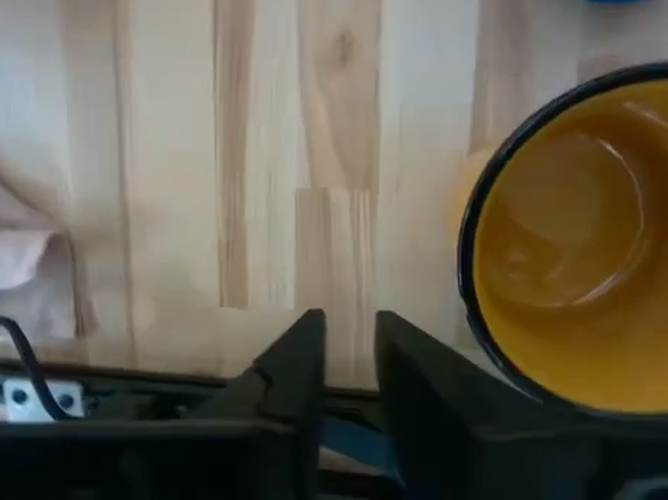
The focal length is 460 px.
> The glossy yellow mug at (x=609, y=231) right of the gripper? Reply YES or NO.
YES.
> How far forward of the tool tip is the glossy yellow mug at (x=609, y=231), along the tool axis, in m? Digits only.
0.118
